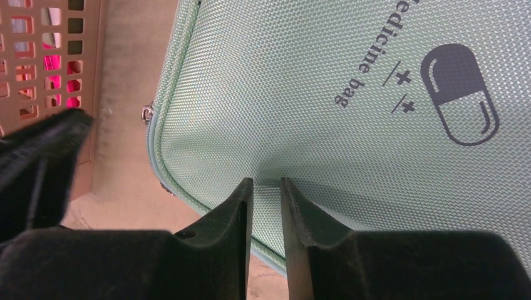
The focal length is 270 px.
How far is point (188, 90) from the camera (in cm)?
13.9
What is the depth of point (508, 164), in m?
0.099
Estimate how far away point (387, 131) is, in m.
0.111
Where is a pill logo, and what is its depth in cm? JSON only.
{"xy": [450, 72], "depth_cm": 9.7}
